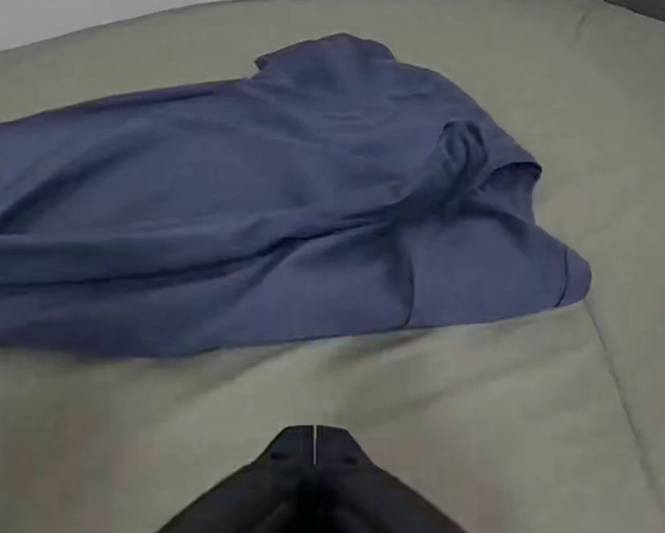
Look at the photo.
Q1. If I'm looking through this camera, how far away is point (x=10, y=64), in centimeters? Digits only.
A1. 79.1

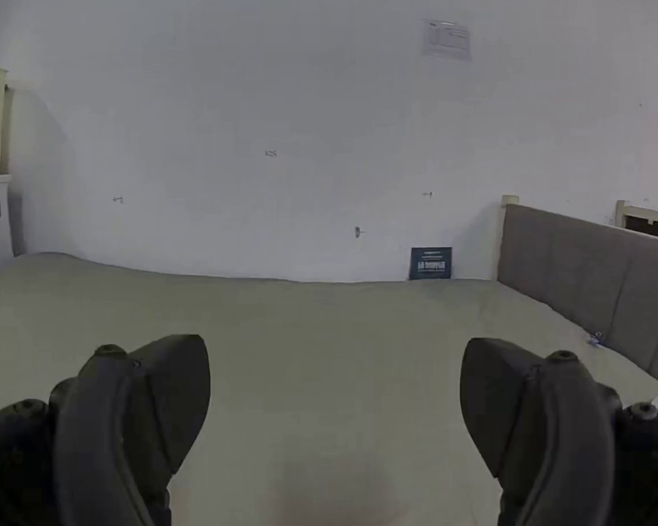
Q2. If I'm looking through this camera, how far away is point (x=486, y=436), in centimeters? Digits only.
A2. 8.7

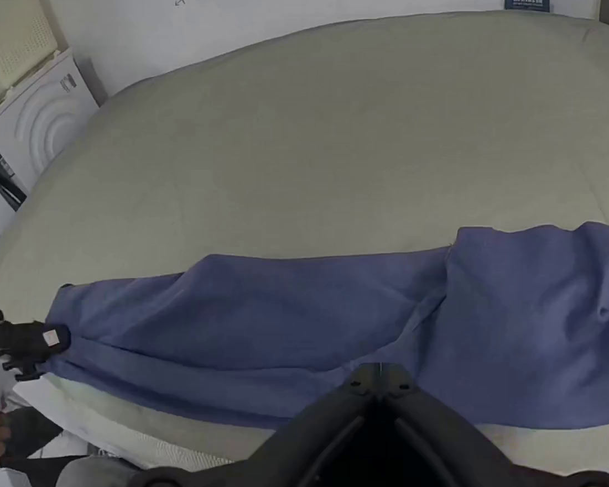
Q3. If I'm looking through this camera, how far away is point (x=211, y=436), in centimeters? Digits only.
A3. 23.2

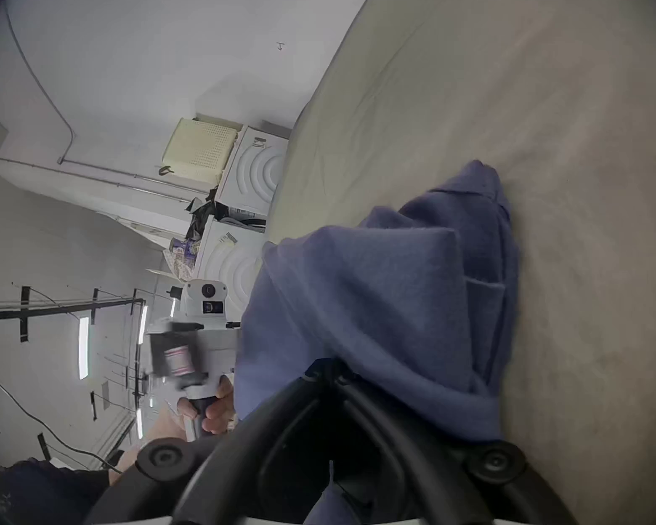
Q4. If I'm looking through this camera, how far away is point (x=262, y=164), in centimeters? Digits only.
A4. 133.3

